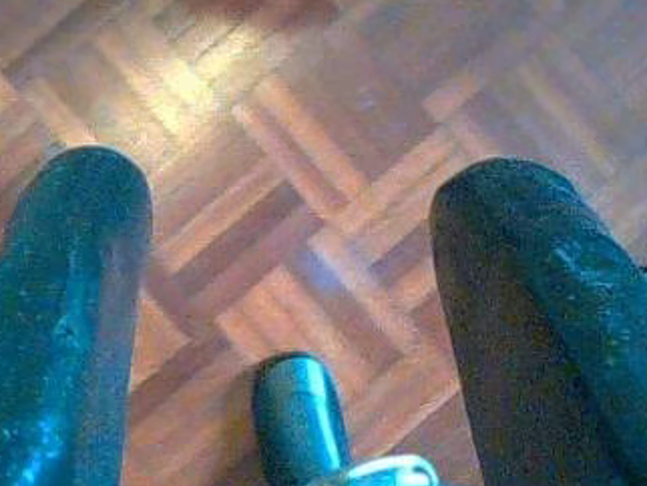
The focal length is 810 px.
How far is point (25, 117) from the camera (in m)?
0.678
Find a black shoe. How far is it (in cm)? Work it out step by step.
Pixel: (300, 434)
Opposite edges: (258, 438), (343, 420)
Size in pixels = sqrt((343 - 258)**2 + (438 - 420)**2) = 87 px
True size ~ 6.7 cm
Depth = focal length * true size / size in pixels = 810 * 6.7 / 87 = 62.4 cm
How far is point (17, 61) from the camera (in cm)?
68.1
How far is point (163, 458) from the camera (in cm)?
65.8
